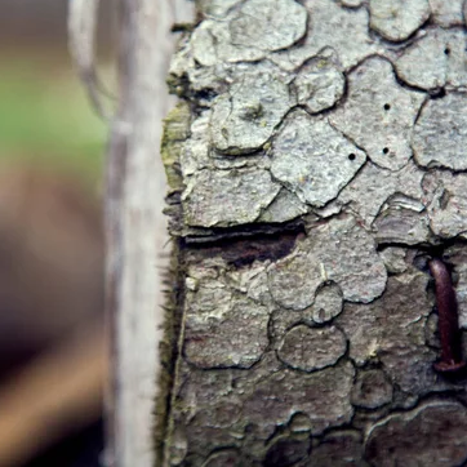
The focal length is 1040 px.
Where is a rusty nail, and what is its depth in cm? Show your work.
Position in the image: (447, 320)
Edges: (439, 259), (453, 373)
Size in the image = √((453 - 439)² + (373 - 259)²) = 115 px
True size ≈ 2.8 cm
Distance from the camera = focal length · true size / size in the image = 1040 · 2.8 / 115 = 25.3 cm
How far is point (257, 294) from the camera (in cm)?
25.6
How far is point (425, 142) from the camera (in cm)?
25.8
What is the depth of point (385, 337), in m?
0.258
